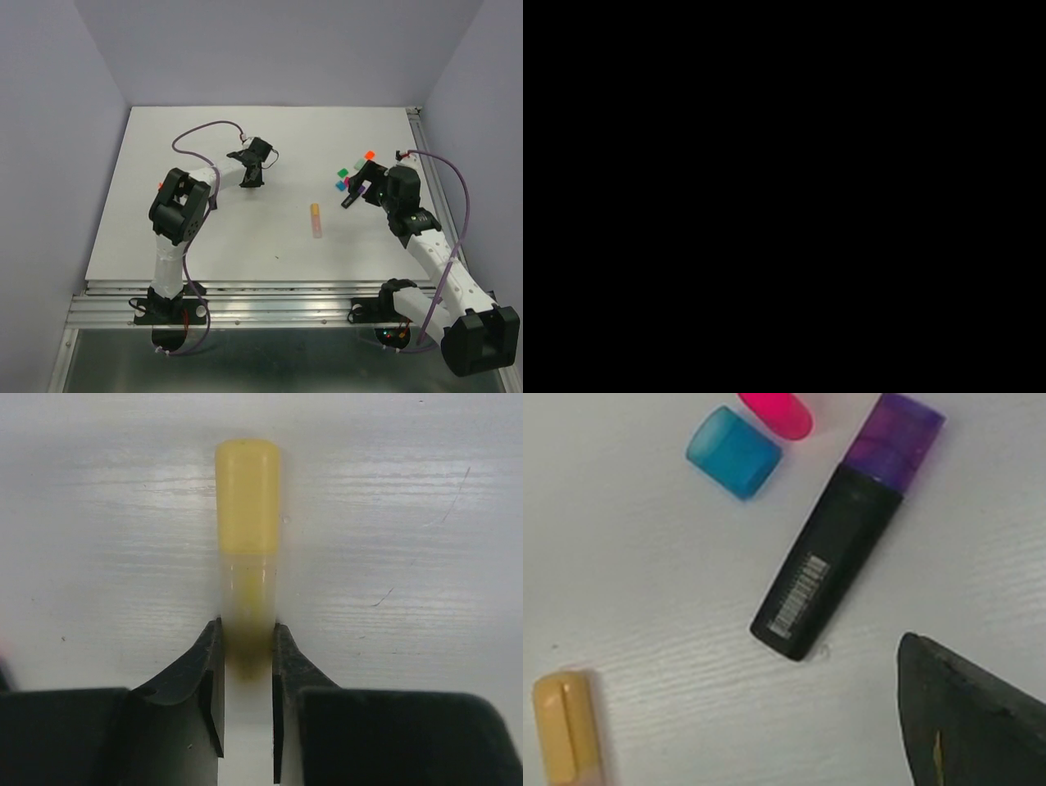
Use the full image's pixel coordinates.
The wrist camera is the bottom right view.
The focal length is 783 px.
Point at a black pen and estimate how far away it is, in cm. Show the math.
Position in the image: (831, 544)
Endpoints: (776, 650), (915, 402)
Size in pixels = sqrt((915 - 776)^2 + (650 - 402)^2) = 284 px
True size: about 10.3 cm
Distance from the camera = focal length * true size / size in pixels = 783 * 10.3 / 284 = 28.4 cm
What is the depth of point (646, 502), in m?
0.333
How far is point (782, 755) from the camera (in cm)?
29.7
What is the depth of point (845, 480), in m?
0.285
